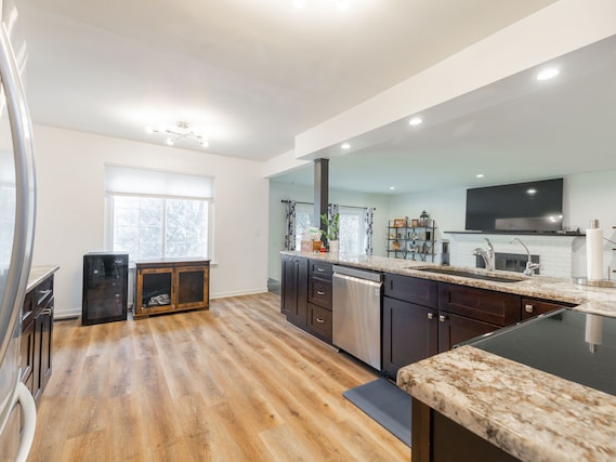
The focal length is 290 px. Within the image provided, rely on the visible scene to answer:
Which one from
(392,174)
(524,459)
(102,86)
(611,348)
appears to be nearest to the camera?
(524,459)

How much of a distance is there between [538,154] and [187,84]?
4.82 meters

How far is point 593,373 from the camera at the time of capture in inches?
24.9

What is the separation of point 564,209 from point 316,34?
244 inches

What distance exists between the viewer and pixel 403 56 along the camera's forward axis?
2.18 metres

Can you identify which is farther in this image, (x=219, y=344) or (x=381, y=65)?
(x=219, y=344)

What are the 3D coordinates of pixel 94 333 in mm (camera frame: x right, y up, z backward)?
(-2474, -1191, -3316)

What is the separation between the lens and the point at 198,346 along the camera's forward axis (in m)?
2.99

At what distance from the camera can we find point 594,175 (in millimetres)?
5324

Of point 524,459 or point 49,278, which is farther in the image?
point 49,278

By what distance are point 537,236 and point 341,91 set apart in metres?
5.50

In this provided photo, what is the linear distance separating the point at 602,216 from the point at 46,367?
7919 mm

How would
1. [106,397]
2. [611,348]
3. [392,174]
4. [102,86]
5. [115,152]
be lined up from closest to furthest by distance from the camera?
[611,348] → [106,397] → [102,86] → [115,152] → [392,174]

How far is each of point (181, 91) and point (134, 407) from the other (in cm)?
269

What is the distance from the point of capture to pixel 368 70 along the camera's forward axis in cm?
238

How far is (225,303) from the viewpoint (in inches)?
187

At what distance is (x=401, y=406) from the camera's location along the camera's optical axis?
6.65 feet

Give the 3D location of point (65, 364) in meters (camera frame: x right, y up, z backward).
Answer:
(-2.17, -1.19, -2.55)

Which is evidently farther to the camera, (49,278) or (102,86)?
(102,86)

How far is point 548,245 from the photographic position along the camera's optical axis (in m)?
5.74

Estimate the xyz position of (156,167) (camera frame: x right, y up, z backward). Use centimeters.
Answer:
(-241, 101, -455)

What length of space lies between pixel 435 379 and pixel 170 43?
256 cm

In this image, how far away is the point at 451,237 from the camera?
24.3ft
